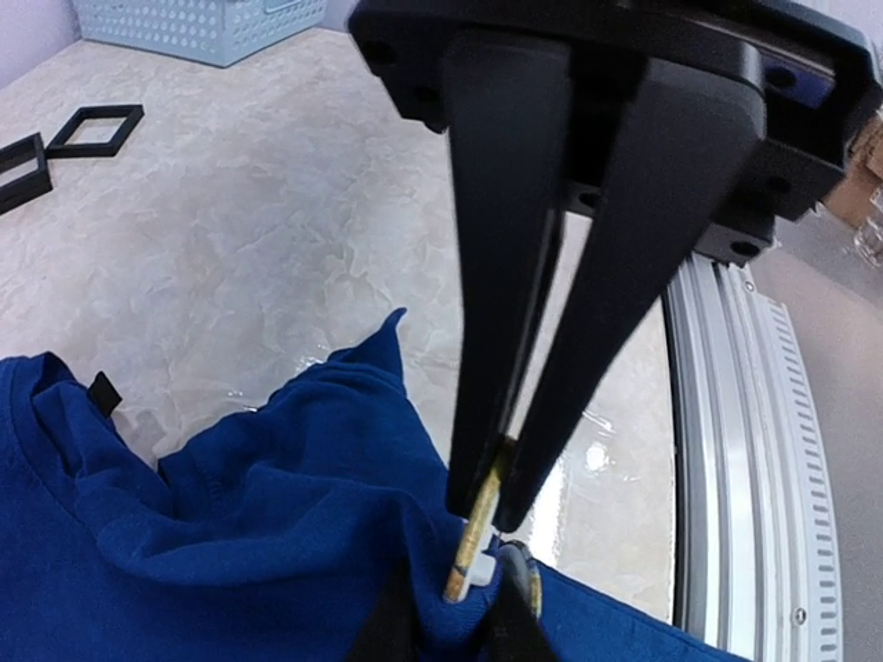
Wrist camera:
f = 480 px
- The brooch at pixel x=469, y=552 is not as close as the aluminium rail at pixel x=745, y=455 to which side edge of the photo, left or right?
= right
- Taking error as where the robot ended minus where it should be, in image x increasing rightward: if it should be at the aluminium rail at pixel x=745, y=455 but ended at the brooch at pixel x=469, y=552, is the error positive or negative?
= negative
- To stretch a string straight from the camera to one object, which needs the longer string, the aluminium rail at pixel x=745, y=455 or the brooch at pixel x=469, y=552?
= the aluminium rail
- Suppose scene points in front of the lens get negative z values. Which object's z is the minimum of the two, the brooch at pixel x=469, y=552 or the aluminium rail at pixel x=745, y=455?
= the aluminium rail
